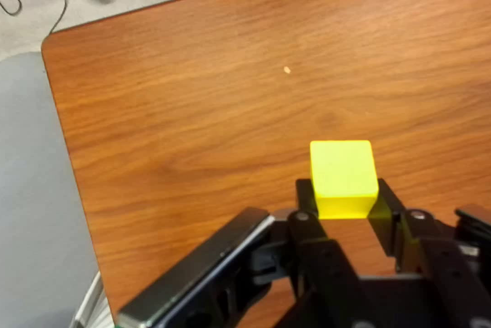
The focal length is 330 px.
From the image, the width of the yellow triangular block at (343, 167) is estimated at 3 centimetres.
The camera's distance to the yellow triangular block at (343, 167) comes out to 16 centimetres.
